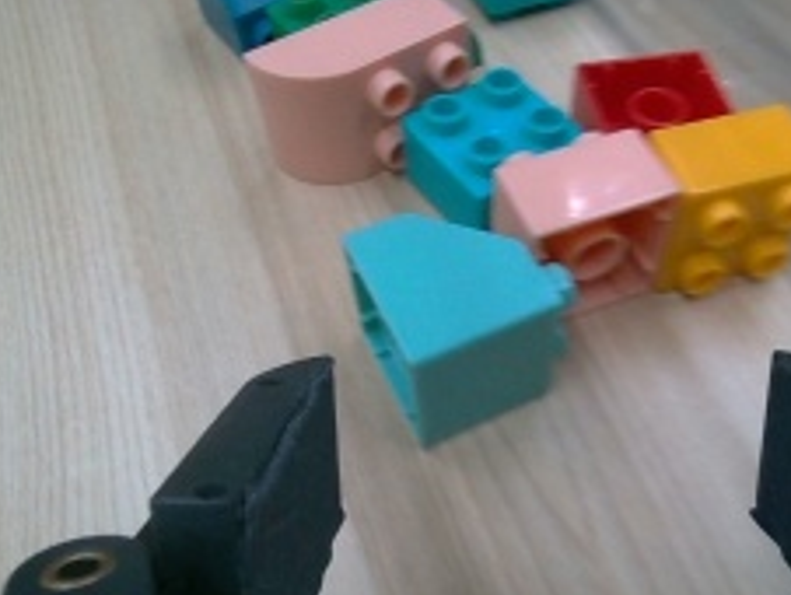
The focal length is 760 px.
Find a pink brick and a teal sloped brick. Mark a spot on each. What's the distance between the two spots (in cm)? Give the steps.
Pink brick: pixel (586, 197), depth ≈ 14.5 cm
Teal sloped brick: pixel (456, 327), depth ≈ 12.8 cm
Gap in the image plane ≈ 3.5 cm
Depth gap = 14.5 - 12.8 = 1.7 cm
Distance = sqrt(gap in the image plane^2 + depth gap^2) = sqrt(3.5^2 + 1.7^2) = 3.9 cm
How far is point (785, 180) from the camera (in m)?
0.150
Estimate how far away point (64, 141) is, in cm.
19.7
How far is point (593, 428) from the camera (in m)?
0.154
